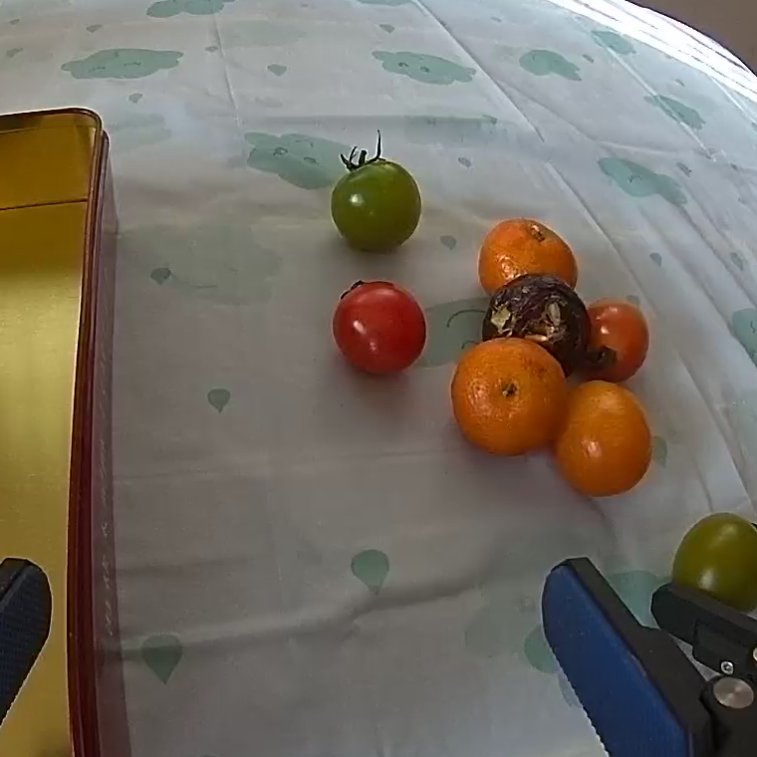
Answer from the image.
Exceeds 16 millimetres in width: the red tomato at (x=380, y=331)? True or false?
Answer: True
